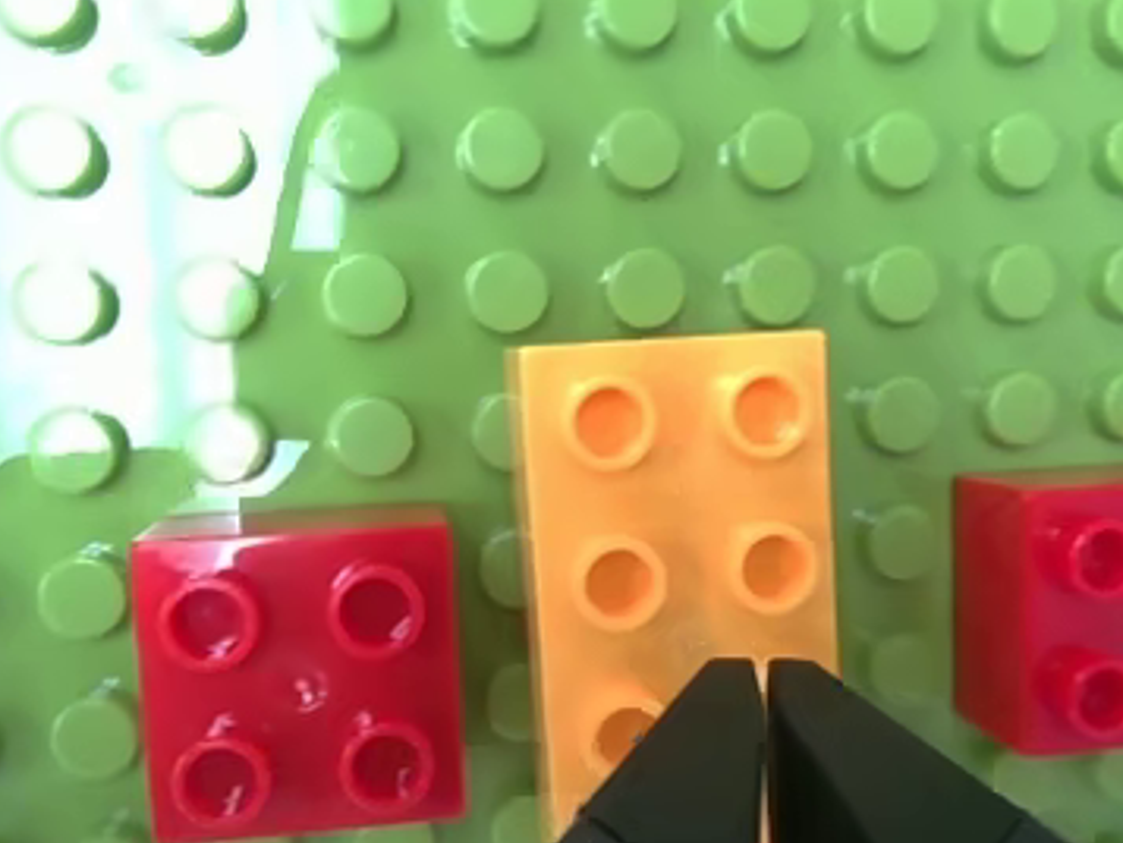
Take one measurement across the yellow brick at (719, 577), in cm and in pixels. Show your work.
True size ≈ 3.0 cm
Edges: (529, 592), (830, 569)
Size in the image = √((830 - 529)² + (592 - 569)²) = 302 px
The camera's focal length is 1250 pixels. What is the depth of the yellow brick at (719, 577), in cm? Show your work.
Distance = focal length · true size / size in the image = 1250 · 3.0 / 302 = 12.4 cm
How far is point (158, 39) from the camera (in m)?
0.137
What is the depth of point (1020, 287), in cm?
15.9
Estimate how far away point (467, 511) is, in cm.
15.0
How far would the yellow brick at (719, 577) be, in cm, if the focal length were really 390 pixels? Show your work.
Distance = focal length · true size / size in the image = 390 · 3.0 / 302 = 3.9 cm
